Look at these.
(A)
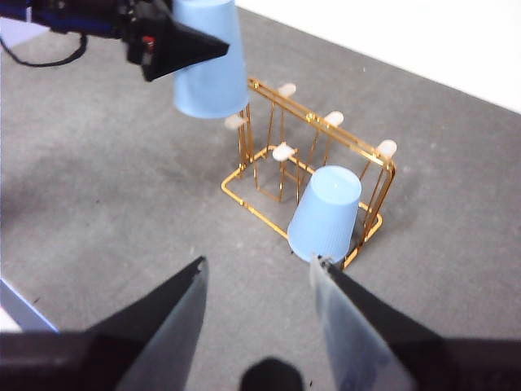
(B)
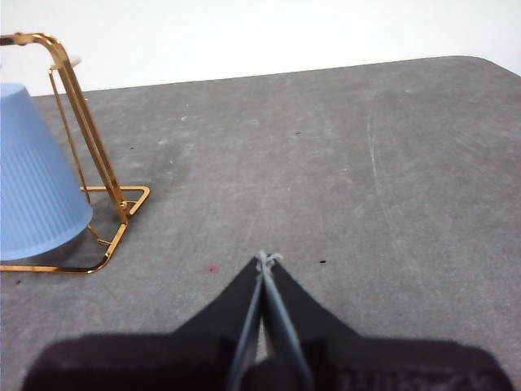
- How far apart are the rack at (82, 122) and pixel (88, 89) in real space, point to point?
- About 0.514 m.
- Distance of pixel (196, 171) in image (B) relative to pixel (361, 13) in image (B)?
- About 0.453 m.
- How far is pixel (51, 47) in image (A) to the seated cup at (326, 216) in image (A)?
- About 0.736 m.
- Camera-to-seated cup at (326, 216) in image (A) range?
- About 0.403 m.
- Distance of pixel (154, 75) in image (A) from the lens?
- About 0.342 m.
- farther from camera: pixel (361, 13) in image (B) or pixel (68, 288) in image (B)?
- Pixel (361, 13) in image (B).
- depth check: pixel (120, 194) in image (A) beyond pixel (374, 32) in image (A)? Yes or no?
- No.
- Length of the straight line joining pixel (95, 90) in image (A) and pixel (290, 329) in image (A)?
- About 0.572 m.
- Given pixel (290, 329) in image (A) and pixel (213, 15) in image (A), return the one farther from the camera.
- Pixel (290, 329) in image (A).
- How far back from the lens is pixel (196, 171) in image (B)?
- About 0.431 m.
